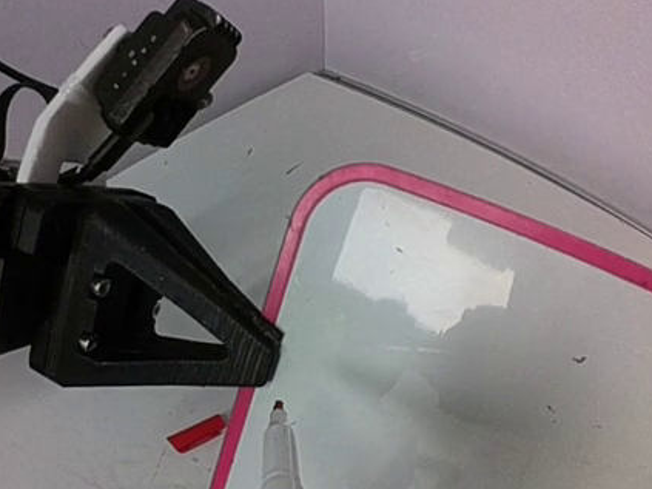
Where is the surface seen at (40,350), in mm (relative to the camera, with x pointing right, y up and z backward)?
(-102, -37, -169)

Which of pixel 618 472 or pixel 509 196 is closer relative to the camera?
pixel 618 472

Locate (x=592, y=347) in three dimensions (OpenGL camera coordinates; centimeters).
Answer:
(7.9, -2.9, -14.1)

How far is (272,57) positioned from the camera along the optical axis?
707 millimetres

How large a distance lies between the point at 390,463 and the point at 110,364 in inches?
4.00

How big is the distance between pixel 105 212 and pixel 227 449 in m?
0.097

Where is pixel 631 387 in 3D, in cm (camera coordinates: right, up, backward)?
(9.2, -4.0, -13.7)

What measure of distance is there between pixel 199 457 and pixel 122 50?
281mm

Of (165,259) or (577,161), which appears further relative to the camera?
(577,161)

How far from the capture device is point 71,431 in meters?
0.352

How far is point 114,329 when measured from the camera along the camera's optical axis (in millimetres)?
181

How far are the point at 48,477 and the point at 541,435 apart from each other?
1.113 ft

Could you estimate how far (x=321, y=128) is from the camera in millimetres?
644

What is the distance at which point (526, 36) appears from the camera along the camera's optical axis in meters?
0.539

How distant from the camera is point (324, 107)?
68.5 centimetres

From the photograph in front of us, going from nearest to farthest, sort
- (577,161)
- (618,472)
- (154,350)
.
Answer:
1. (618,472)
2. (154,350)
3. (577,161)

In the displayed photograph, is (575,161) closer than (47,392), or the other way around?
(47,392)

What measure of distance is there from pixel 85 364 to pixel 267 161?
1.474 feet

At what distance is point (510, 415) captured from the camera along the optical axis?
0.150 m

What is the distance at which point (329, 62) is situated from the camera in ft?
2.556

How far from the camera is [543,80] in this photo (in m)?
0.554

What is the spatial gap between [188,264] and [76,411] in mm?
268

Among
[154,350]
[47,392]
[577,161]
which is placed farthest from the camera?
[577,161]
